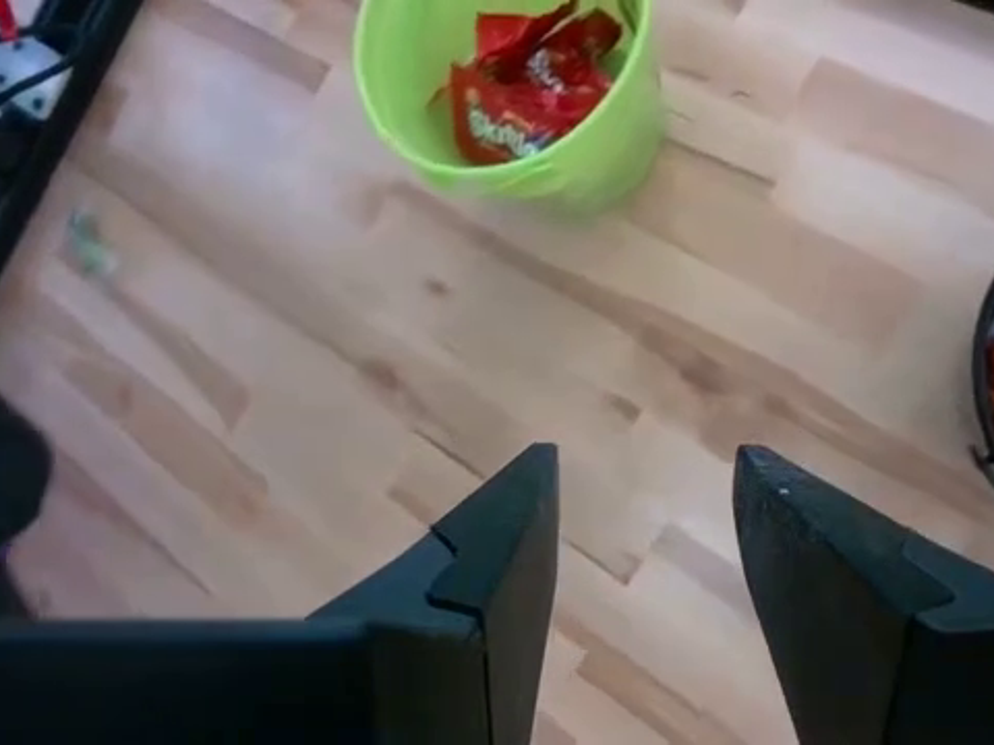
gripper lateral delta to the green cup - left: 4.1 in
remaining gripper advance to the green cup - 11.4 in
gripper line to the green cup, vertical (wrist cam) - up: 3.8 in
